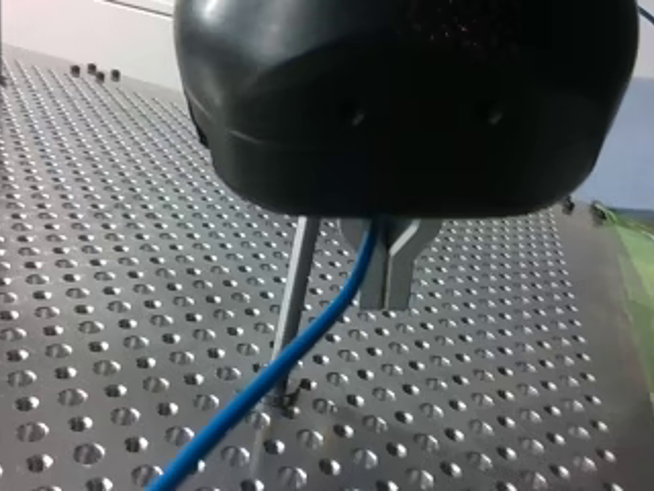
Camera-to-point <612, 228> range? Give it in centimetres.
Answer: Approximately 56.3 cm
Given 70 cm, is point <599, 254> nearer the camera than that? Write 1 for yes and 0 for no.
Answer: 1
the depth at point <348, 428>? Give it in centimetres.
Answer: Approximately 22.7 cm
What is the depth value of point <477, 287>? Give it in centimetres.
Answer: Approximately 37.0 cm
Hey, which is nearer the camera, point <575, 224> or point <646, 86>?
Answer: Point <575, 224>
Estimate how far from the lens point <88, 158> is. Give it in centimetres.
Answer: Approximately 44.1 cm
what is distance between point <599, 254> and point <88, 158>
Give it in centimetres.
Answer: Approximately 38.7 cm
